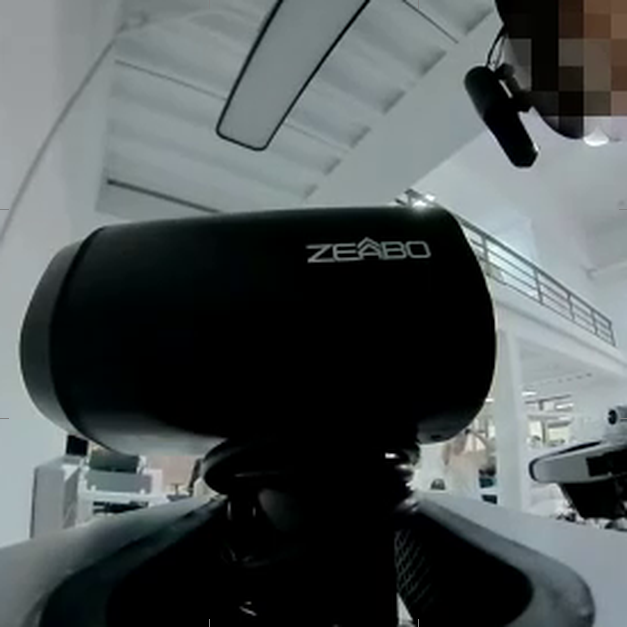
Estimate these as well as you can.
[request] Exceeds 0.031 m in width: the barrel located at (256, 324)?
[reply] yes
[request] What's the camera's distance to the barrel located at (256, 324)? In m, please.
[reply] 0.090 m
